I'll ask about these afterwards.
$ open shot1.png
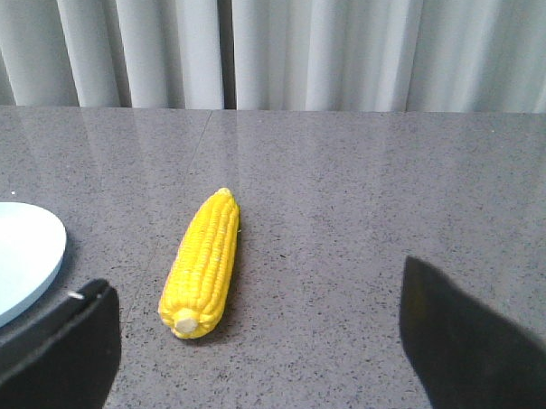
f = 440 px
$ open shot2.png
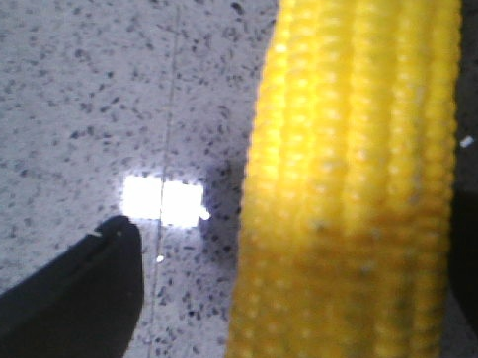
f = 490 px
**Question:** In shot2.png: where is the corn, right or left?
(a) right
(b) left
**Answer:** (a) right

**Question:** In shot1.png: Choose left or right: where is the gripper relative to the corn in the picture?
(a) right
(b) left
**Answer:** (a) right

